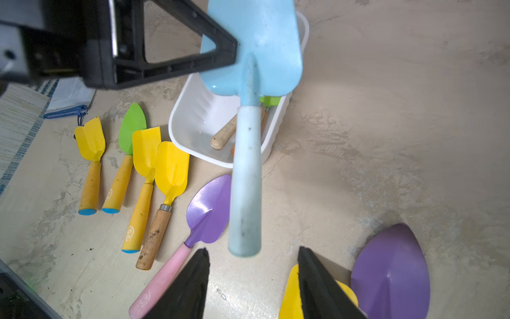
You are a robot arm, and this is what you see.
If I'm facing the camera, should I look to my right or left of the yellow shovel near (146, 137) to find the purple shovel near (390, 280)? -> left
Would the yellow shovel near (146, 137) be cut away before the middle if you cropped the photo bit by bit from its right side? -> no
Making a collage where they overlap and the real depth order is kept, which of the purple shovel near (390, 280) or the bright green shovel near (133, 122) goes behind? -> the bright green shovel
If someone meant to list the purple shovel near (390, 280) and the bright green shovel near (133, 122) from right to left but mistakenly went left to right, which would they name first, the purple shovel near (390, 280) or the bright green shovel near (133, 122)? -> the bright green shovel
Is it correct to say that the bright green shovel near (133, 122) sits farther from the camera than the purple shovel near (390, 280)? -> yes
